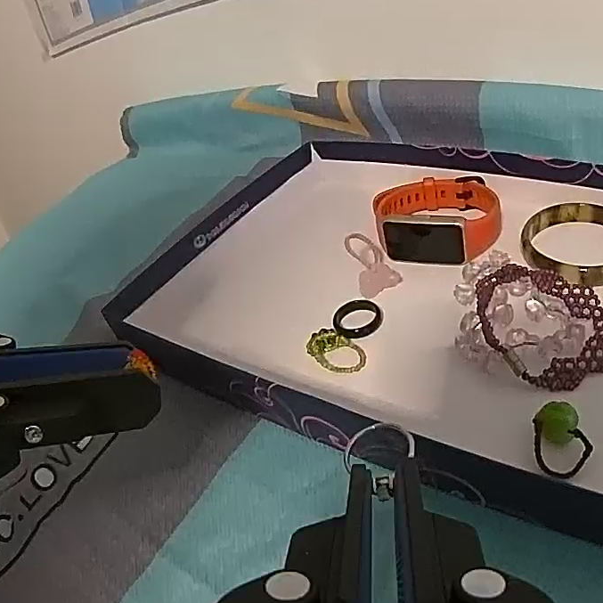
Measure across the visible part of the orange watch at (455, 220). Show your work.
True size ~ 6.2 cm
Edge pixels: (375, 222), (501, 219)
Apparent size = sqrt((501 - 375)**2 + (222 - 219)**2) = 126 px
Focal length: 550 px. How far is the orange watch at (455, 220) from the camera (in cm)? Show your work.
Distance from the camera = focal length * true size / apparent size = 550 * 6.2 / 126 = 27.1 cm
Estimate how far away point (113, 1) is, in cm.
46.7
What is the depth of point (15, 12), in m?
0.56
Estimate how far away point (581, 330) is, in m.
0.21
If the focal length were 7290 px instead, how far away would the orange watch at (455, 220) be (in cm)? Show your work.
Distance from the camera = focal length * true size / apparent size = 7290 * 6.2 / 126 = 358.7 cm
